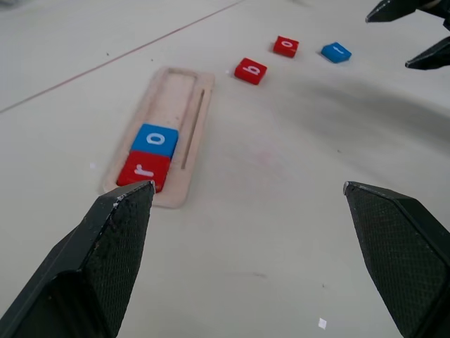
width (the blue block) - 33 mm
camera-to-blue block distance - 355 mm
